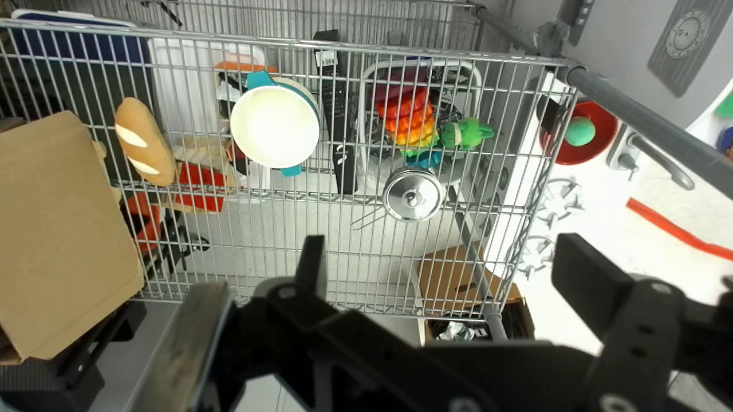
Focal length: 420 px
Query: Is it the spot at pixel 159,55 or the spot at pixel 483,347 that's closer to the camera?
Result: the spot at pixel 483,347
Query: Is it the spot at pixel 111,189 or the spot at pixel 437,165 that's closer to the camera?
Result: the spot at pixel 111,189
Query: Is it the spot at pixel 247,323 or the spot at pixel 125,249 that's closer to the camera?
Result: the spot at pixel 247,323
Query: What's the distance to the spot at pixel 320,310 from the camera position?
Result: 0.105 m
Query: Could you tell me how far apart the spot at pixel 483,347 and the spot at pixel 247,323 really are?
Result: 0.060 m
